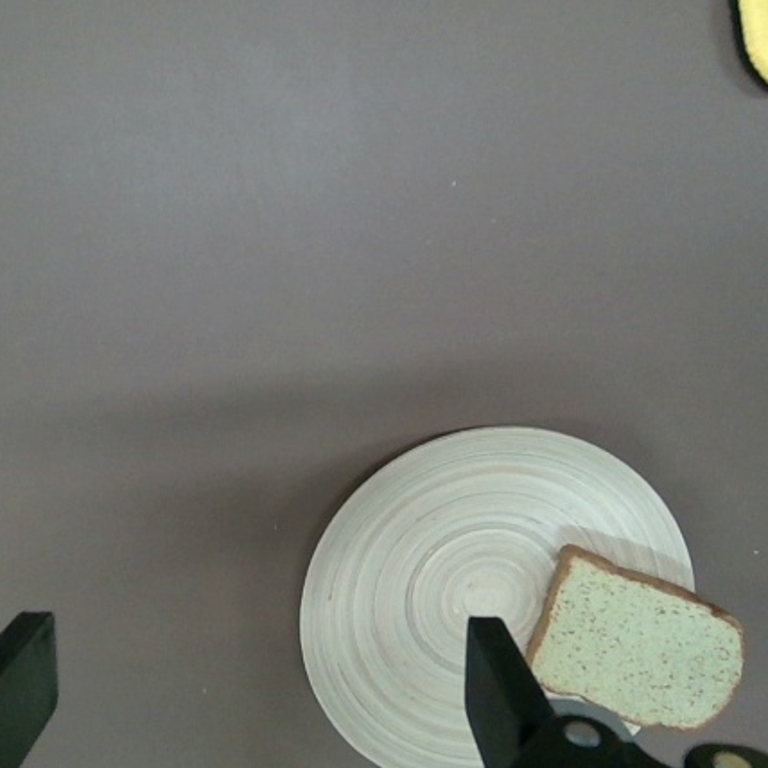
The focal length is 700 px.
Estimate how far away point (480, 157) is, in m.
0.493
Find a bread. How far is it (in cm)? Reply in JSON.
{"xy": [628, 641], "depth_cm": 51.5}
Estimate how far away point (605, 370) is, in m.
0.527
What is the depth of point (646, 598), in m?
0.508
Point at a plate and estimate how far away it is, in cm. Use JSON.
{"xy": [453, 537], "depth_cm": 53.8}
